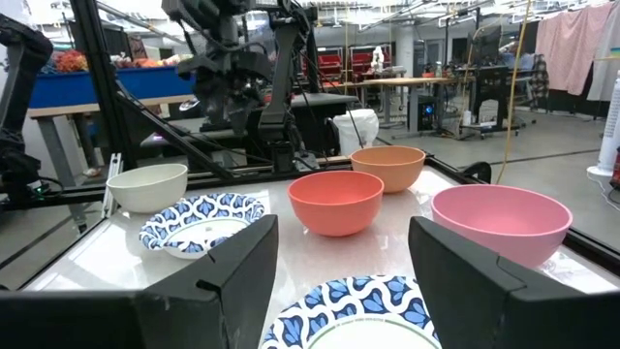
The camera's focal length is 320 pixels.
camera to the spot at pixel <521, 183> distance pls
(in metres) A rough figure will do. Around 2.68 metres
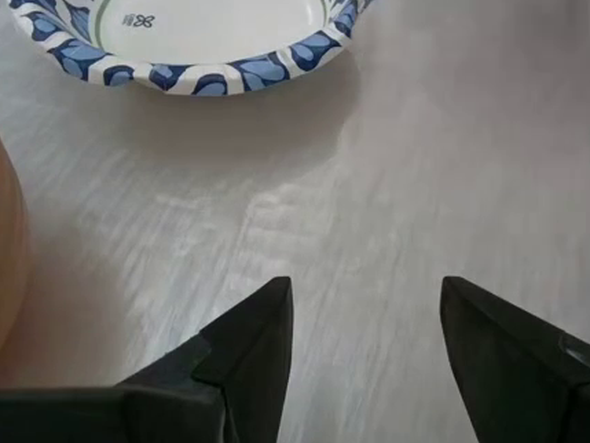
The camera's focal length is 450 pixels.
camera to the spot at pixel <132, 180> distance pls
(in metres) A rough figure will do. Around 0.23 metres
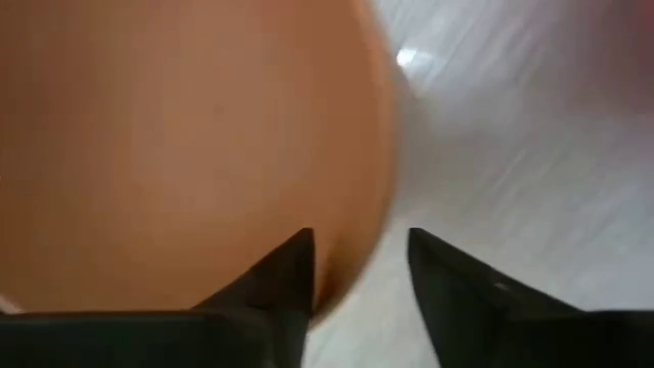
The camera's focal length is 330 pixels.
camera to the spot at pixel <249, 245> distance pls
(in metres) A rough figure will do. Around 0.15 metres
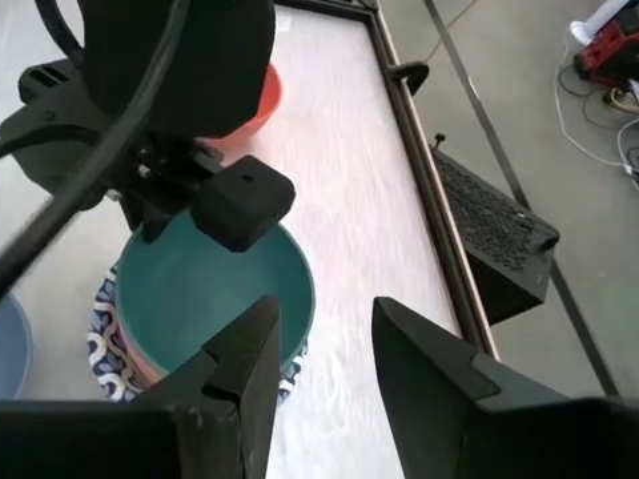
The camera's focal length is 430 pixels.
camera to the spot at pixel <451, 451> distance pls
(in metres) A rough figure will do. Around 0.07 metres
